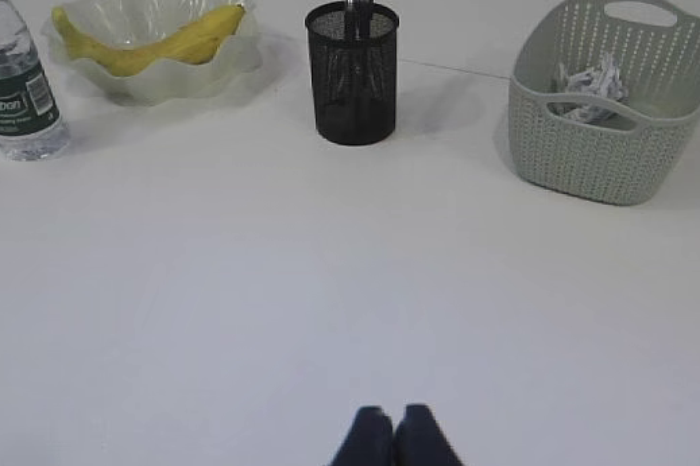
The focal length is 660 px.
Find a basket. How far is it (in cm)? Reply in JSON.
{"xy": [615, 160], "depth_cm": 52.1}
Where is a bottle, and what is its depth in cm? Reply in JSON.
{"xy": [4, 73], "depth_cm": 55.5}
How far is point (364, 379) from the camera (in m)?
0.428
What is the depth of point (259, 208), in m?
0.553
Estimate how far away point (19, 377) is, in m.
0.432
